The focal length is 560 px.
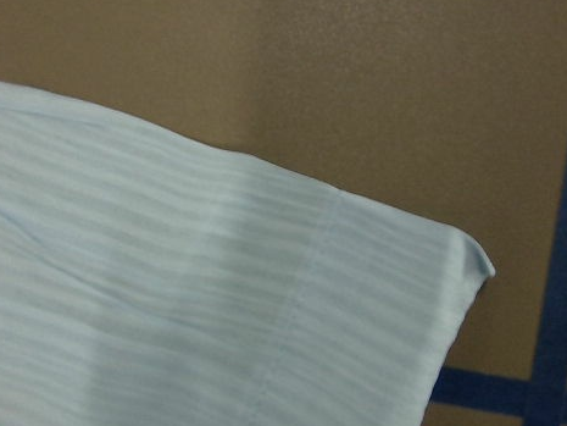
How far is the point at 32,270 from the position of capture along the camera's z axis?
152 mm

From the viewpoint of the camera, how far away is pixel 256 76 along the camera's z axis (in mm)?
156

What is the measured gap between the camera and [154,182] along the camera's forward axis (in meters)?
0.153

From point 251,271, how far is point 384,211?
0.126ft

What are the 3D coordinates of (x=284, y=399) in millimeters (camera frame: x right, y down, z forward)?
(0, 48, 143)

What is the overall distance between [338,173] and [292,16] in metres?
0.045

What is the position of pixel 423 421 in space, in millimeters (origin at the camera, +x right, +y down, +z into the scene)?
(38, 56, 149)

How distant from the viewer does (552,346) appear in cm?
14.8

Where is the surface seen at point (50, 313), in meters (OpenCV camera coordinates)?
(-0.062, 0.027, 0.151)

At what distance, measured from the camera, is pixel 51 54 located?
0.519 feet

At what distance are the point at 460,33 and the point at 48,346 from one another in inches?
5.49

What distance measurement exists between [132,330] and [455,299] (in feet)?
0.279

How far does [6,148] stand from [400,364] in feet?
0.390

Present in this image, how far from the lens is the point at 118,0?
0.158 meters

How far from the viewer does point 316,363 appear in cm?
14.4

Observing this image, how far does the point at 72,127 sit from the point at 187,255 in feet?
0.153

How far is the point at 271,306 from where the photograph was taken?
147 mm

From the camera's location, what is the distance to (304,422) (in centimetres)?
14.1
